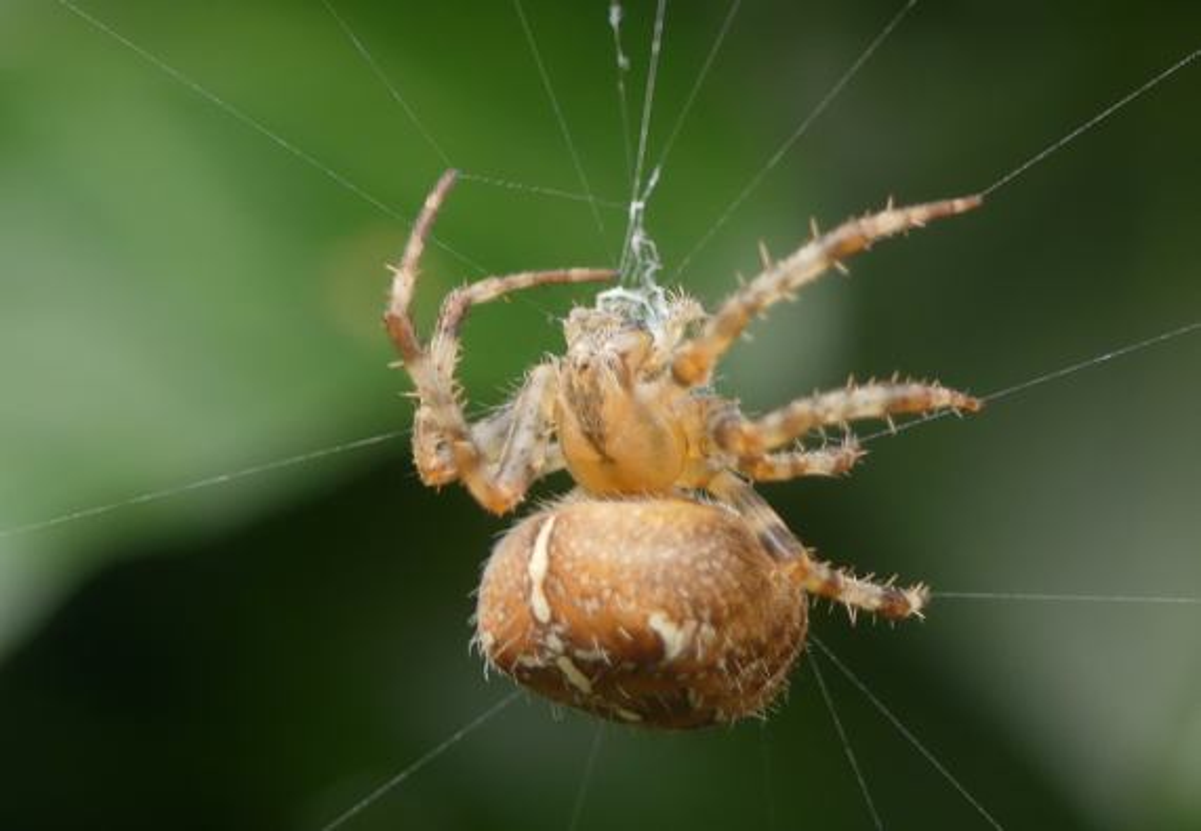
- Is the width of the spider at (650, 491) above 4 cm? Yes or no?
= no
